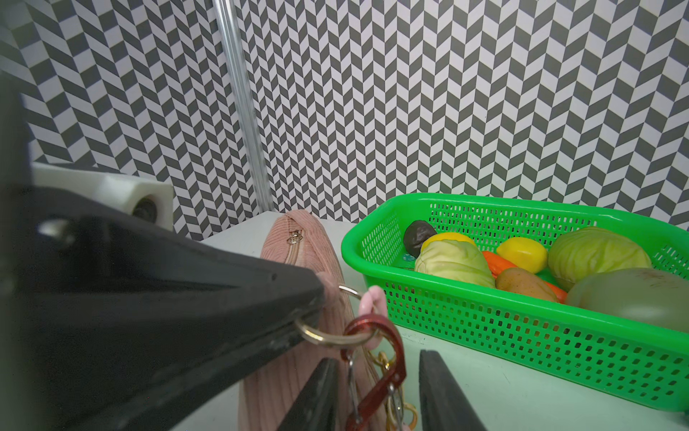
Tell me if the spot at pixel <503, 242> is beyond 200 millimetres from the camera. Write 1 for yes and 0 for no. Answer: 1
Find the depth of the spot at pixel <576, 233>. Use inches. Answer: I'd say 12.5 inches.
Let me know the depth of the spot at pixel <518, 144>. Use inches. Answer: 17.1 inches, roughly.
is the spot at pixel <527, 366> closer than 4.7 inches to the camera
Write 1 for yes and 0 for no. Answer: 0
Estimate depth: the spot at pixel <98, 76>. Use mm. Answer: 398 millimetres.
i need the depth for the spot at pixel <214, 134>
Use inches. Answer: About 22.8 inches.
